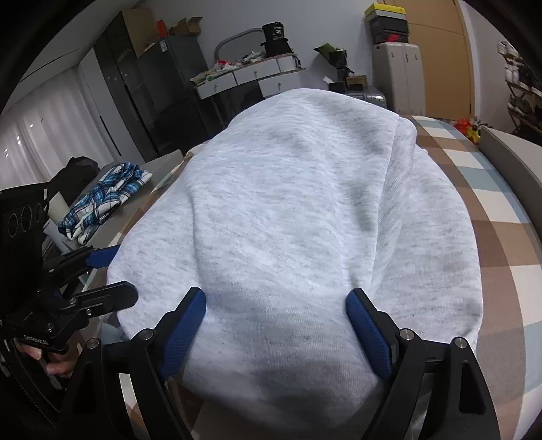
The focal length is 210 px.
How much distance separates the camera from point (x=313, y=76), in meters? 1.524 meters.
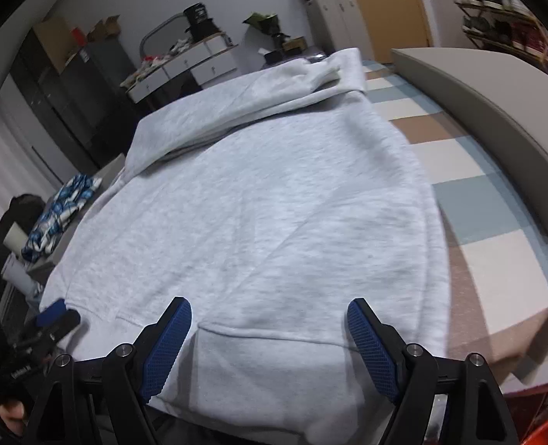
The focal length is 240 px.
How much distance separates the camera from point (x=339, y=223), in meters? 0.133 meters.
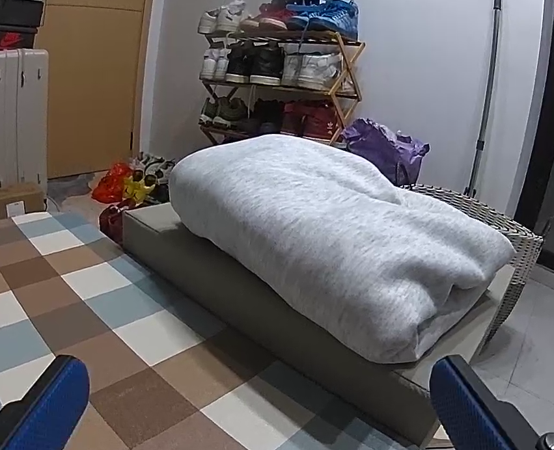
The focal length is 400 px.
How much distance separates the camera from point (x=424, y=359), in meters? 0.298 meters.
